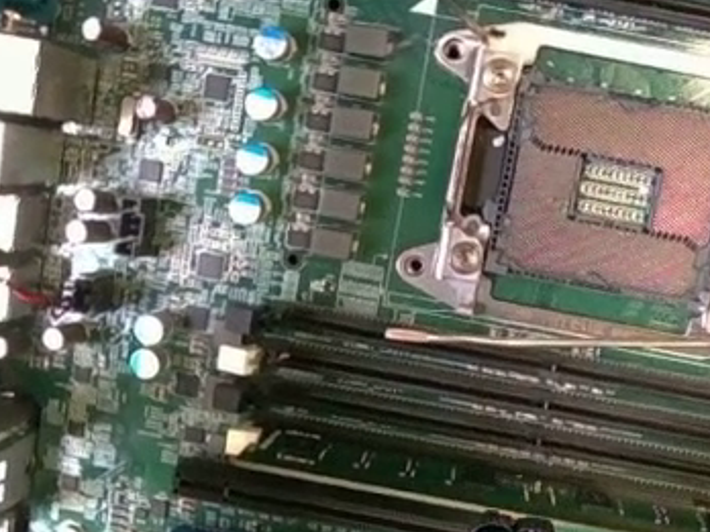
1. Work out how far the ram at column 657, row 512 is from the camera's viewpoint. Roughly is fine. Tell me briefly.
Approximately 190 mm.
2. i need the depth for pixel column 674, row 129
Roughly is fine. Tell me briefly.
About 197 mm from the camera.
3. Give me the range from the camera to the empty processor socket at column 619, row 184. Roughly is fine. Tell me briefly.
201 mm from the camera.
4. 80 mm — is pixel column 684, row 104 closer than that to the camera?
no
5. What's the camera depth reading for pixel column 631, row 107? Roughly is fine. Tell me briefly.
197 mm from the camera.
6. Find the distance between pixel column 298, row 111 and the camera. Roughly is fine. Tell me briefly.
212 mm from the camera.
